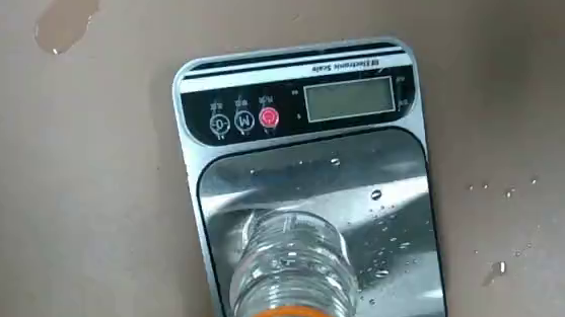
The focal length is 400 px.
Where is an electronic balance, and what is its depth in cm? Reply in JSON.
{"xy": [311, 128], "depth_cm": 23.0}
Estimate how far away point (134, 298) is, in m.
0.236
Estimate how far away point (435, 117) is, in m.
0.260
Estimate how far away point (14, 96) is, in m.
0.216
